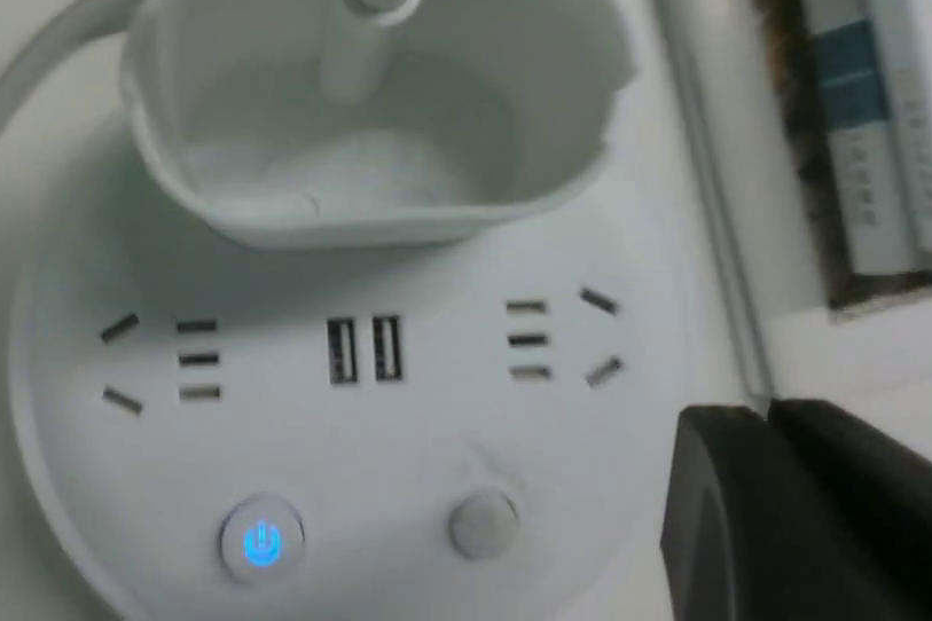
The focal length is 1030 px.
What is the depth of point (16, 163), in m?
0.23
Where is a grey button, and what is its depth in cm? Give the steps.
Location: (482, 519)
Endpoints: (449, 536), (516, 515)
Size in the image = sqrt((516 - 449)^2 + (536 - 515)^2) = 70 px
True size: about 1.3 cm
Depth = focal length * true size / size in the image = 1030 * 1.3 / 70 = 19.1 cm
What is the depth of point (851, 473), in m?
0.10
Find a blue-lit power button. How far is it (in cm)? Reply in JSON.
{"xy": [263, 542], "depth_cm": 19.5}
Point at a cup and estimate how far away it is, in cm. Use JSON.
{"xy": [373, 107], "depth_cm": 19.7}
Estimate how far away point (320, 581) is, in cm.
19.6
